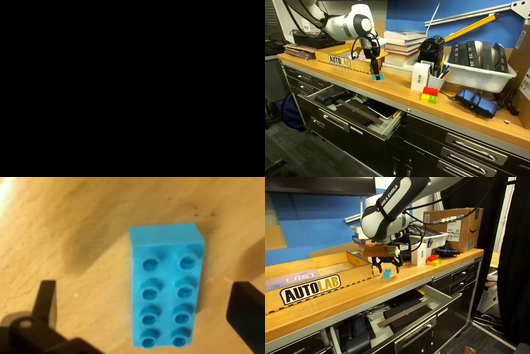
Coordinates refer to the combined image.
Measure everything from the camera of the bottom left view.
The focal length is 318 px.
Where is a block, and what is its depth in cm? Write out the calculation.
Location: (167, 293)
Edge pixels: (131, 287), (199, 284)
Span in pixels = sqrt((199 - 131)^2 + (287 - 284)^2) = 68 px
Physical span: about 3.2 cm
Distance = focal length * physical span / span in pixels = 318 * 3.2 / 68 = 15.0 cm
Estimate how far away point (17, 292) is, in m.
0.181
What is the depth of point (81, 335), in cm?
20.0
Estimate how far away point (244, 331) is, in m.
0.146
